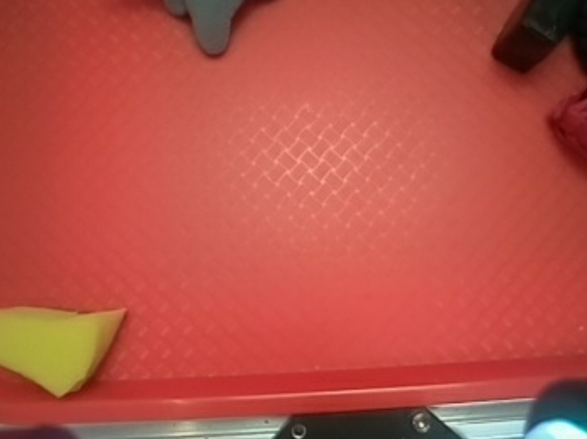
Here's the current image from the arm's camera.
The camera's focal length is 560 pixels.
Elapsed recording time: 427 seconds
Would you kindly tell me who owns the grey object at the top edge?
Sorry, I can't tell from the photo.
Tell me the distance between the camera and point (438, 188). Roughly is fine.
~297 mm
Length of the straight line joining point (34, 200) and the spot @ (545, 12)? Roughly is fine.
~280 mm
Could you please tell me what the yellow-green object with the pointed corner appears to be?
It looks like an angular, yellow-green block, possibly made of foam, though I can't be sure exactly what it is.
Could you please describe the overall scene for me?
The photo looks down on a red surface with a woven-looking texture and a bright reflection near the middle. A few objects are partly visible around the edges, including something grey, something black and something yellow-green. A metallic strip with a black, screwed-on piece runs along the bottom.
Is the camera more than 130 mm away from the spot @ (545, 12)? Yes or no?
Yes
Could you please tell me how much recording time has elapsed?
The elapsed recording time is 427 seconds.
